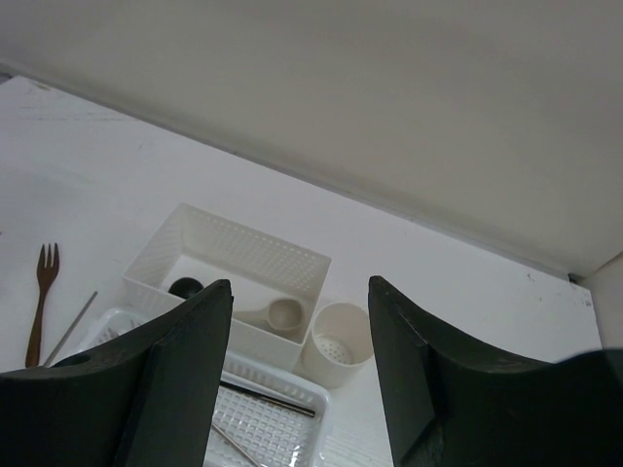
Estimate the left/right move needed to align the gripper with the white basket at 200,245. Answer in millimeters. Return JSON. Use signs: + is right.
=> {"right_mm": -145}
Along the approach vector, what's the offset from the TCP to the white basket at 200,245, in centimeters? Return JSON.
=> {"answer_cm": 23.9}
